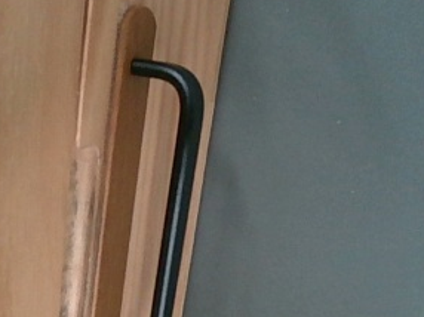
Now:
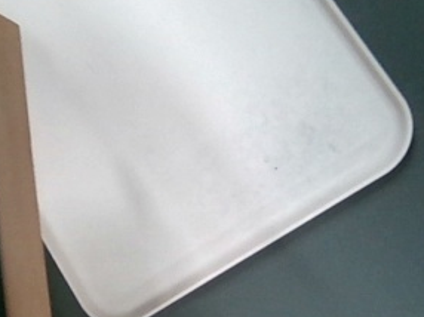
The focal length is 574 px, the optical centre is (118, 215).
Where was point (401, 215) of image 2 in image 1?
out of view
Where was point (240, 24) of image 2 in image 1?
out of view
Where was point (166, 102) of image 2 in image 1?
out of view
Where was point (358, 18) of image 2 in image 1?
out of view
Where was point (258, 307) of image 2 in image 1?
out of view
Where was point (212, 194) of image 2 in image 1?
out of view
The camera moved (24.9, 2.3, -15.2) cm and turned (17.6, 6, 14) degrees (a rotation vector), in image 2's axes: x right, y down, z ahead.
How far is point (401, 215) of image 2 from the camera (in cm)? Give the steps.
Same point in image 1: out of view, so can't triangulate
Estimated depth ~ 38.2 cm
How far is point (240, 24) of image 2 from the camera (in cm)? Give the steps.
Same point in image 1: out of view, so can't triangulate
Estimated depth ~ 41.0 cm
